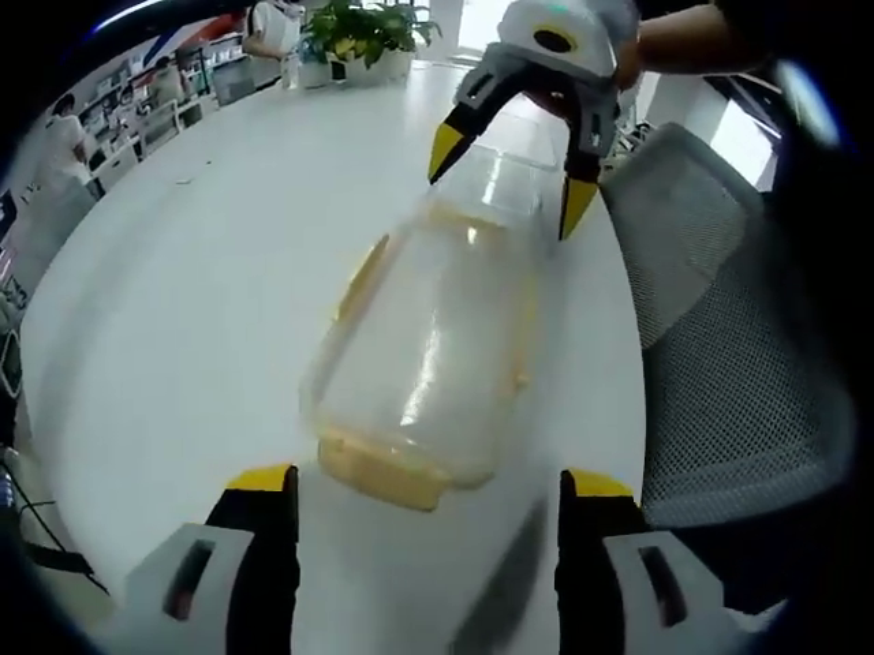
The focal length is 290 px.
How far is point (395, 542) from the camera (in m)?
0.113
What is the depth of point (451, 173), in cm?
27.7
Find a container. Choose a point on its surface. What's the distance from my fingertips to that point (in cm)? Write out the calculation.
Where the fingertips would meet: at (427, 450), depth: about 12.4 cm
Container: at (414, 382), depth: about 15.7 cm
Ahead = object depth - fingertip depth = 15.7 - 12.4 = 3.3 cm
Right of the fingertips: about -0.7 cm
Down from the fingertips: about -2.6 cm
Distance = sqrt(ahead^2 + right^2 + down^2) = sqrt(3.3^2 + (-0.7)^2 + (-2.6)^2) = 4.3 cm
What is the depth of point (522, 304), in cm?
19.2
